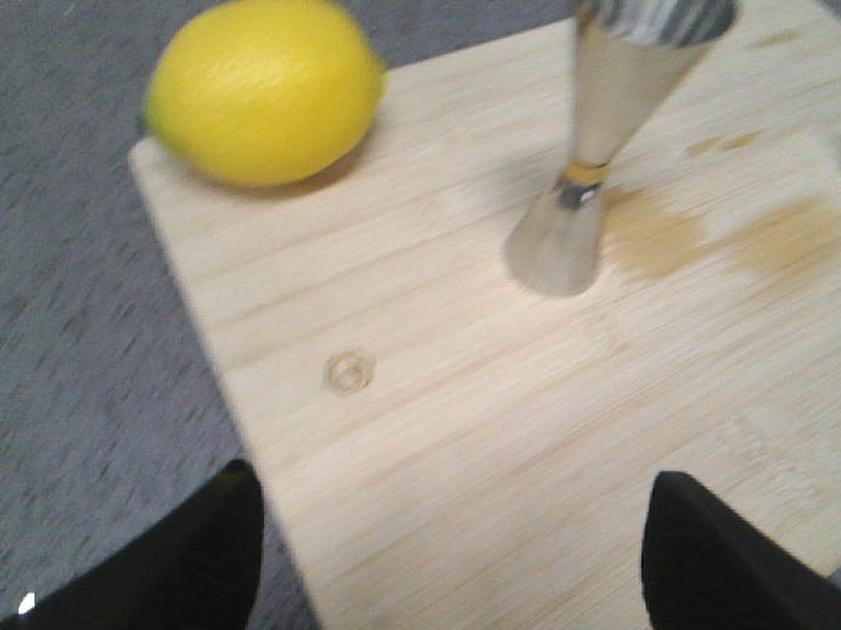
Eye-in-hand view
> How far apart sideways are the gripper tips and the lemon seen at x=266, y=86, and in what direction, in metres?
left 0.065
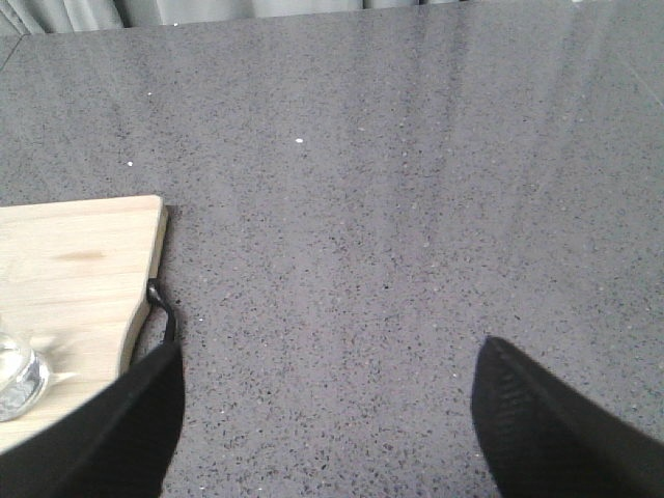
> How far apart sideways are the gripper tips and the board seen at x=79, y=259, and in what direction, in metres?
left 0.180
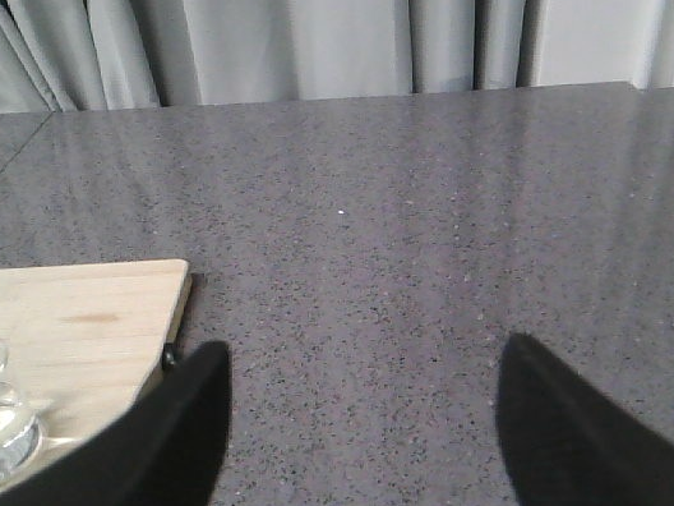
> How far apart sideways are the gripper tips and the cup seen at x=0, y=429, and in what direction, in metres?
left 0.175
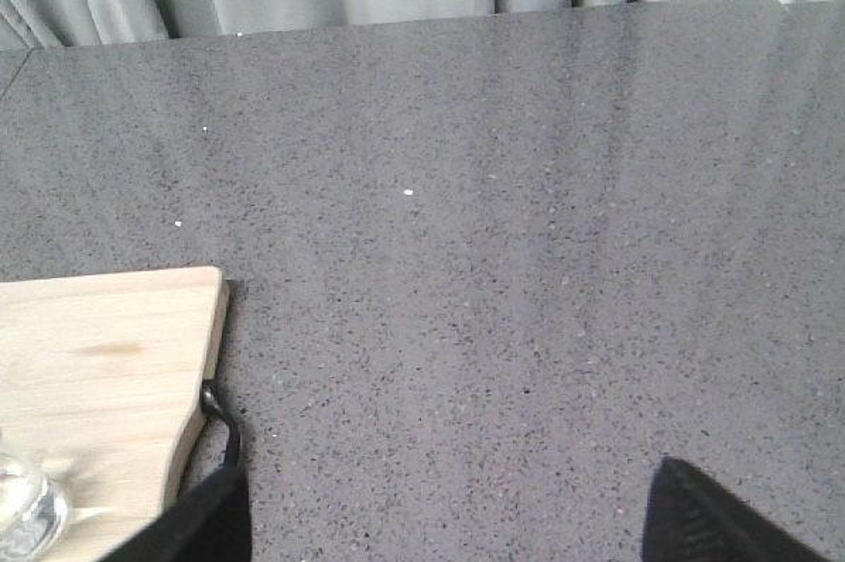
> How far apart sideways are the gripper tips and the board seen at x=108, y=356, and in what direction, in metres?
left 0.180
